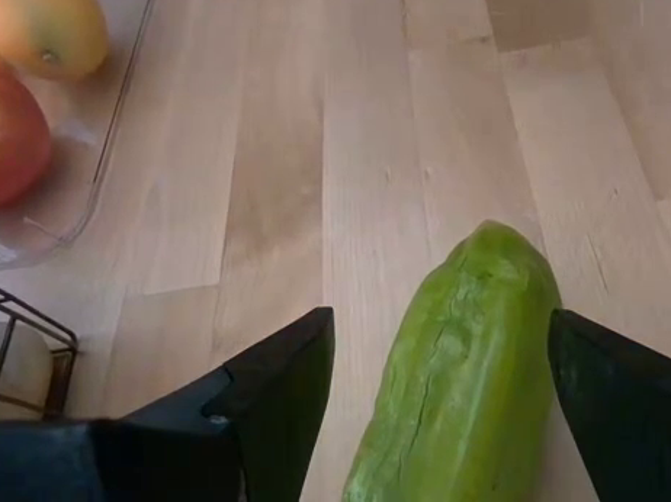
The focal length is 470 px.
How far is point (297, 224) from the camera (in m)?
0.217
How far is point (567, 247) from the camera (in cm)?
18.8
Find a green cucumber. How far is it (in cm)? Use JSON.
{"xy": [449, 450], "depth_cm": 11.7}
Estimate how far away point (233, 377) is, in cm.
6.9
